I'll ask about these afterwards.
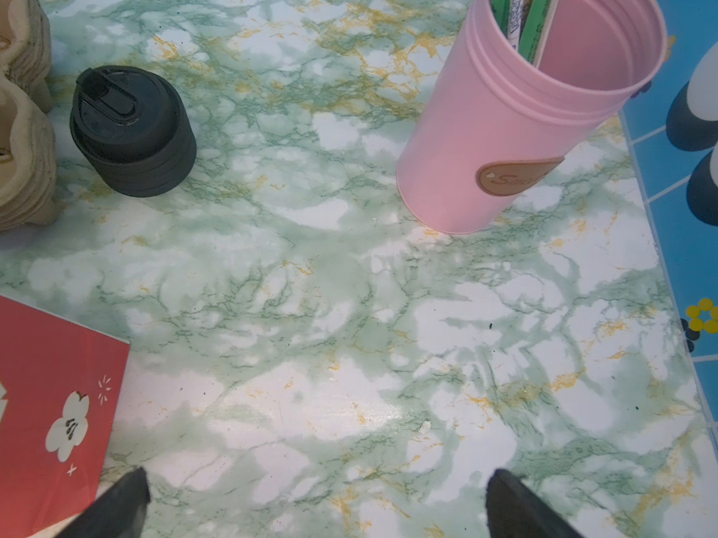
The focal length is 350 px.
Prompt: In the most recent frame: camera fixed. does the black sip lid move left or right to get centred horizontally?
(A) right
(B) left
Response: A

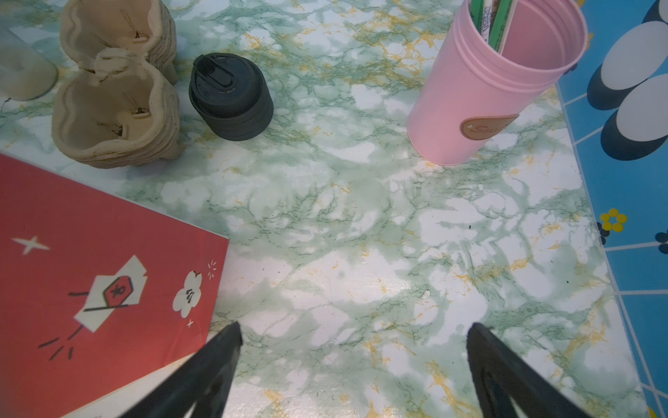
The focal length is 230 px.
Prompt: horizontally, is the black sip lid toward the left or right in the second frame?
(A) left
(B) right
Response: A

